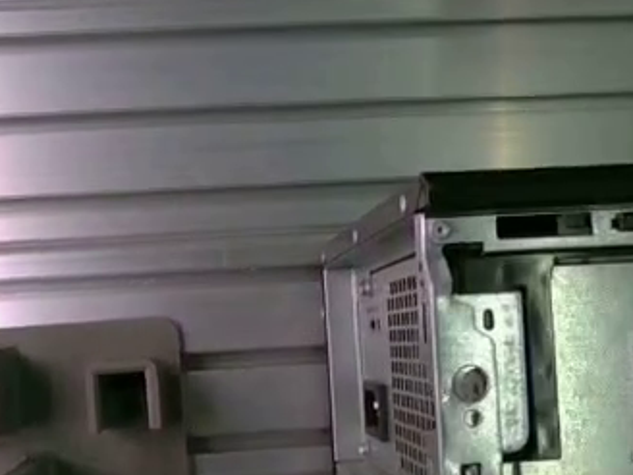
range to point [22, 157] - 0.36 m
range to point [616, 363] - 0.23 m
range to point [134, 336] - 0.35 m
range to point [425, 474] - 0.23 m
range to point [398, 375] - 0.30 m
